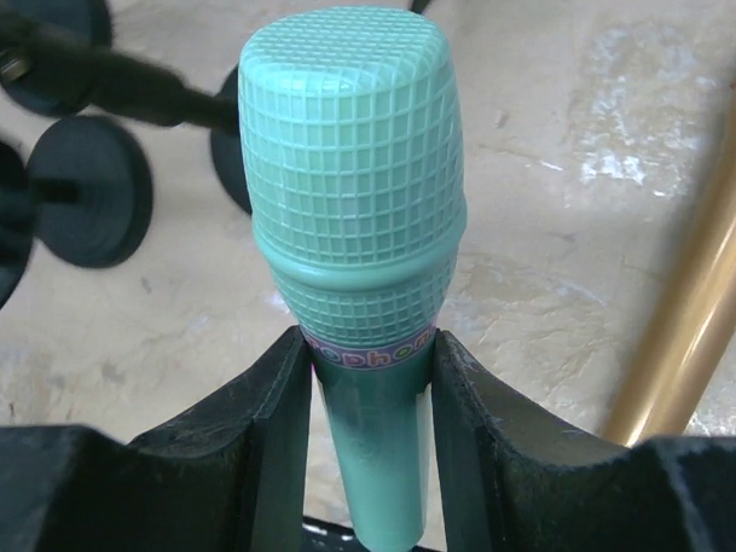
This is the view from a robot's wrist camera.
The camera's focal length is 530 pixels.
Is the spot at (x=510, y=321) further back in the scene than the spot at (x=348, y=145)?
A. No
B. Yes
B. Yes
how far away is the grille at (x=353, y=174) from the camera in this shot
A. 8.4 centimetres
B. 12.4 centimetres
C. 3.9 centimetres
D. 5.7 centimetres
A. 8.4 centimetres
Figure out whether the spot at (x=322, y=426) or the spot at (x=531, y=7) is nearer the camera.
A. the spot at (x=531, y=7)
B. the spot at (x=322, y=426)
A. the spot at (x=531, y=7)
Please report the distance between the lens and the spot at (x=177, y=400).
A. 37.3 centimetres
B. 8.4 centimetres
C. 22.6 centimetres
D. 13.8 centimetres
A. 37.3 centimetres
